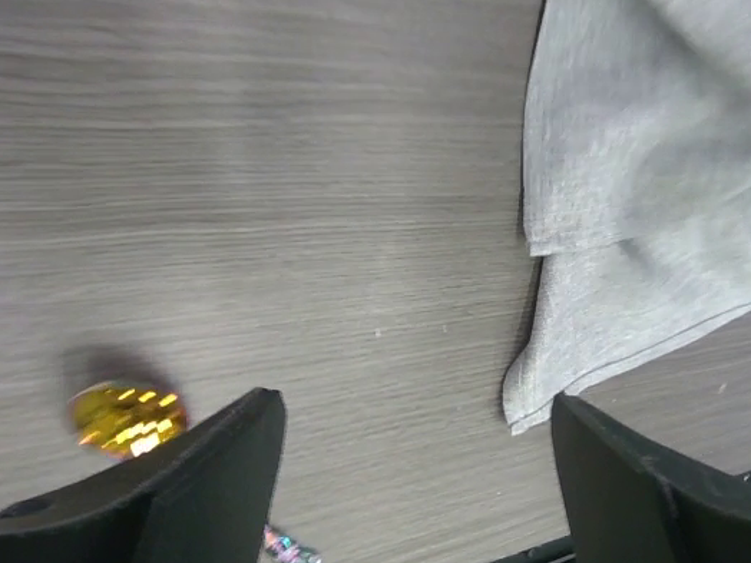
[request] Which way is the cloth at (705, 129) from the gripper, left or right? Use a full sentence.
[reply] To center on the cloth, the arm must translate right.
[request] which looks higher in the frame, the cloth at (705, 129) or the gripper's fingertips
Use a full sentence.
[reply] The cloth at (705, 129) is higher in the frame.
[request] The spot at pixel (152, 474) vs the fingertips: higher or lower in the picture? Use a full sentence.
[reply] The spot at pixel (152, 474) is lower in the picture.
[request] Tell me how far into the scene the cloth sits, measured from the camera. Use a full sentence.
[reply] The cloth lies at roughly 293 millimetres from the camera.
